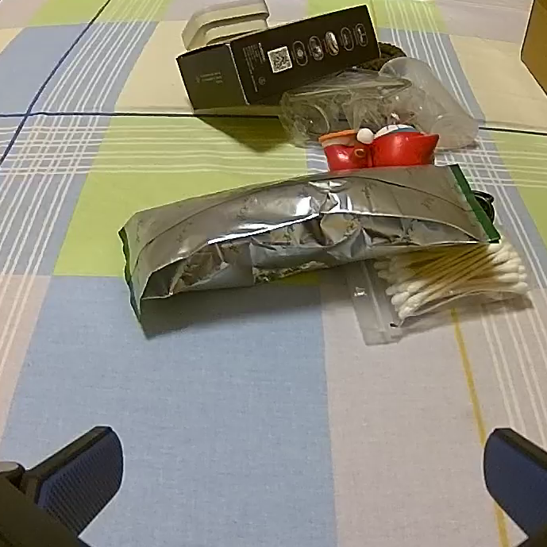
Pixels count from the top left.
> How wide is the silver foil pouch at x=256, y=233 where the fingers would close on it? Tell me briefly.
Around 1.8 inches, I'd say.
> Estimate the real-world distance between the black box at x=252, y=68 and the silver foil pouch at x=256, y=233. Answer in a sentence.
That's roughly 5.9 inches.
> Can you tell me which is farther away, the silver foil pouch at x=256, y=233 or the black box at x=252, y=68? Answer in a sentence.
The black box is further.
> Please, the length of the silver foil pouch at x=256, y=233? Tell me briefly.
Around 7.2 inches, longest side.
